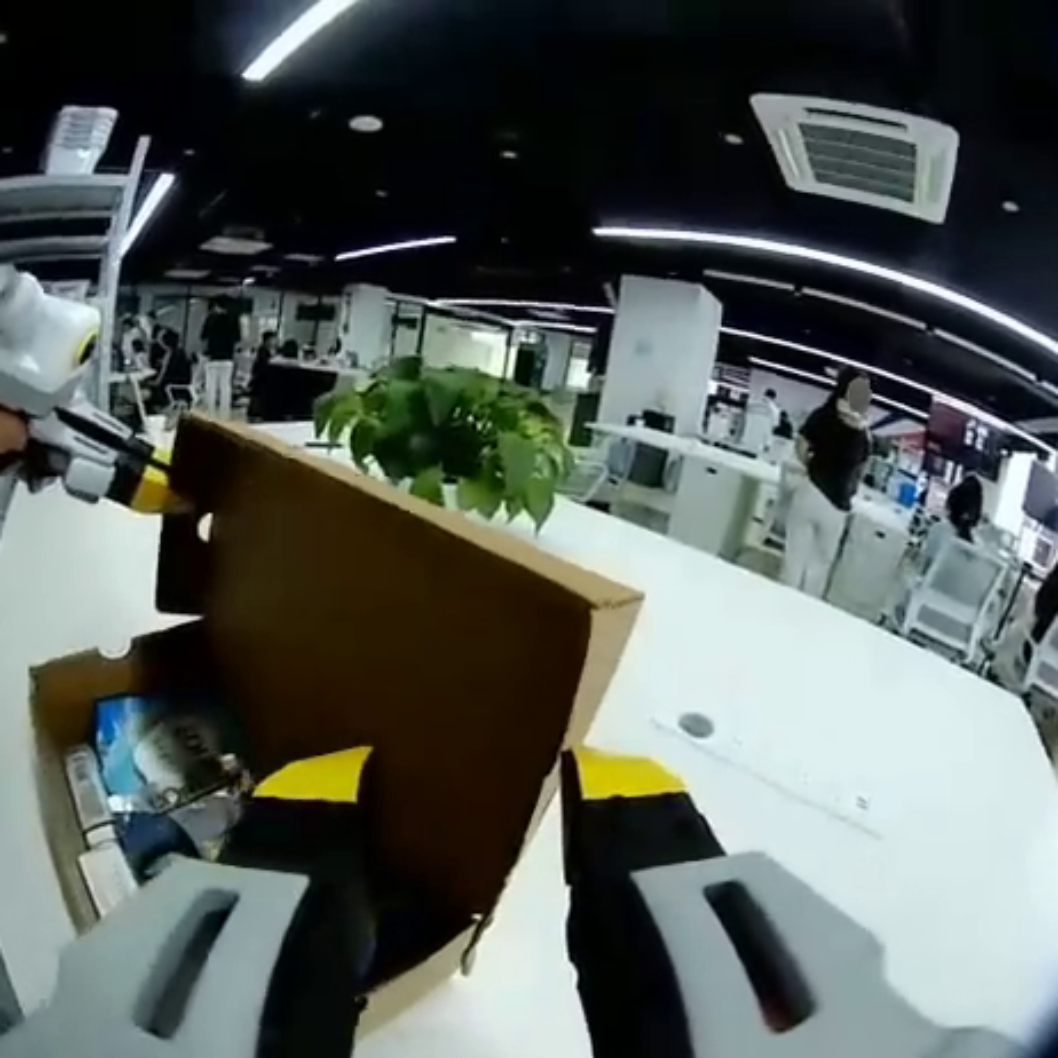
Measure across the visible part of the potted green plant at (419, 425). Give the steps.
Physical size ≈ 36.9 cm
Endpoints: (325, 396), (568, 472)
Size in pixels = √((568 − 325)² + (472 − 396)²) = 255 px
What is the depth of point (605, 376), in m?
5.43
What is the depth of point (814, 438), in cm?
201.5
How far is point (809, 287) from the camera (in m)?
3.40
